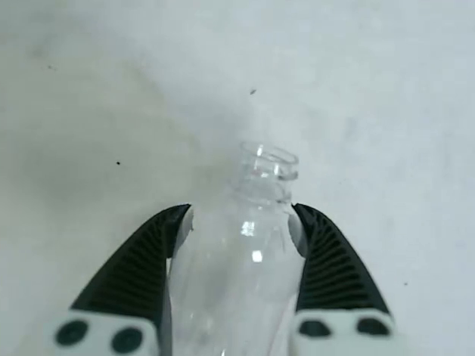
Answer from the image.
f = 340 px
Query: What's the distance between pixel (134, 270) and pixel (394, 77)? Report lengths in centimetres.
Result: Roughly 11.6 centimetres in a straight line.
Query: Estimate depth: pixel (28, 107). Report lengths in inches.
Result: Approximately 4.9 inches.
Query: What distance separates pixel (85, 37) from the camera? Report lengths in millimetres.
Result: Around 118 millimetres.
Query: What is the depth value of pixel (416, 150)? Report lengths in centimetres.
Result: Roughly 14.1 centimetres.
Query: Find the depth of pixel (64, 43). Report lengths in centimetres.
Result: 11.8 centimetres, roughly.
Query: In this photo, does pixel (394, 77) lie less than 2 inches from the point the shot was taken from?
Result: no
